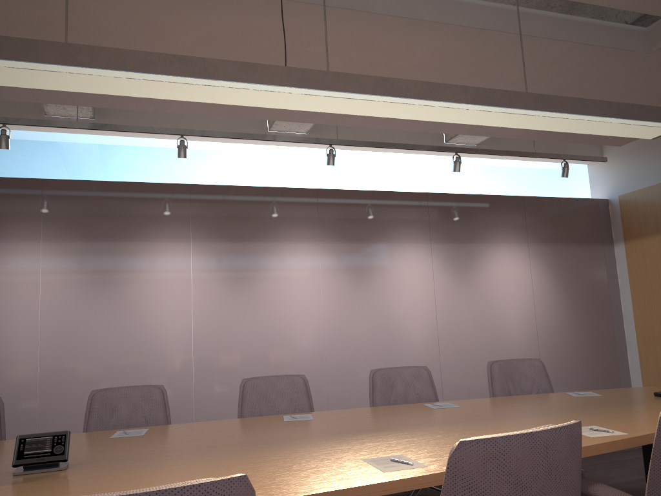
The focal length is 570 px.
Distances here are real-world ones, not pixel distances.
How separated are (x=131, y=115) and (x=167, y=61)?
14.2 feet

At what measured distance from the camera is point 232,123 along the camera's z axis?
6.99 metres

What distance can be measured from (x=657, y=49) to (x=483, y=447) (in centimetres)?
377

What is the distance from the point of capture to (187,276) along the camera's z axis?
6.52m

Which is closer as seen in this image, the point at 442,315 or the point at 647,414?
the point at 647,414

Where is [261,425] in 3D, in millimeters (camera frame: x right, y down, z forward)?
(-375, 971, 3124)

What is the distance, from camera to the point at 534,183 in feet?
28.7

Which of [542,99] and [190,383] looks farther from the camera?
[190,383]

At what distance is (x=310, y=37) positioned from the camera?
3638 mm

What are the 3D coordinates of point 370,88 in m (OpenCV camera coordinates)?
(0.20, -0.82, 2.95)

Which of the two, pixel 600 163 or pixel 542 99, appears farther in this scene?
pixel 600 163

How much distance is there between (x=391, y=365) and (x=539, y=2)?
435 centimetres

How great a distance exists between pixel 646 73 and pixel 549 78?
2.48 feet

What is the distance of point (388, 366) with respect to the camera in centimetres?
714

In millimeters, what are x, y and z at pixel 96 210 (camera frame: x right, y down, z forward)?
(-2580, -416, 6312)

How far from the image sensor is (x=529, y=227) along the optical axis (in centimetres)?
817

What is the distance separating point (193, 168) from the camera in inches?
278

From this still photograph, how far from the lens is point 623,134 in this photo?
12.1 feet

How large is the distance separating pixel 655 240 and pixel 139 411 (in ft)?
23.7

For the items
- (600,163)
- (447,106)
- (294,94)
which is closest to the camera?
(294,94)

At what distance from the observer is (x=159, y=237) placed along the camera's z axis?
21.3ft

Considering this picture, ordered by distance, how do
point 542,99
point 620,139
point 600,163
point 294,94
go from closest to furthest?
point 294,94 → point 542,99 → point 620,139 → point 600,163

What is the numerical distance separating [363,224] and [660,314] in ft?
14.1
